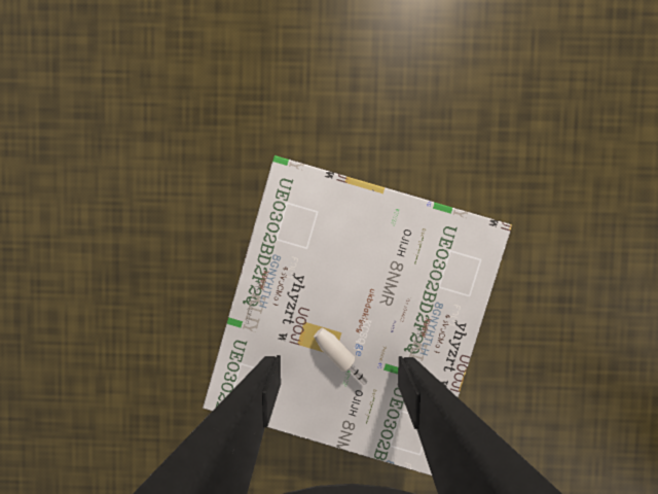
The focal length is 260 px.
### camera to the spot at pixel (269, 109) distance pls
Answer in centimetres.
17.1

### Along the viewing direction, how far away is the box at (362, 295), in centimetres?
14.3

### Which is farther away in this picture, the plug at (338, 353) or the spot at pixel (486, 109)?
spot at pixel (486, 109)

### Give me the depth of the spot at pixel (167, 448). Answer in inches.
7.0

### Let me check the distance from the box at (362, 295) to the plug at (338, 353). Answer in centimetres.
3.2

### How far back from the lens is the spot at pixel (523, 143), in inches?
6.7

